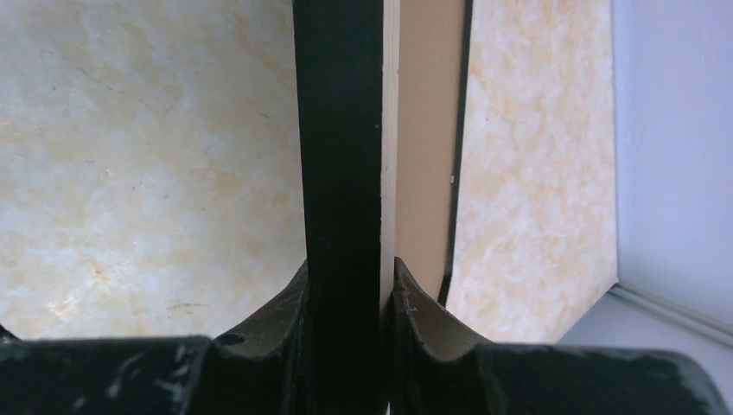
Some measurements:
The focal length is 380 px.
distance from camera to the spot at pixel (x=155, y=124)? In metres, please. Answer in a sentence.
The camera is 0.265 metres from the spot at pixel (x=155, y=124).
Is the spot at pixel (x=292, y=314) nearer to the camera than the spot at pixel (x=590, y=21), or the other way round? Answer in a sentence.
That's the spot at pixel (x=292, y=314).
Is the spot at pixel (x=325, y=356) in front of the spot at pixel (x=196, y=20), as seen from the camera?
Yep
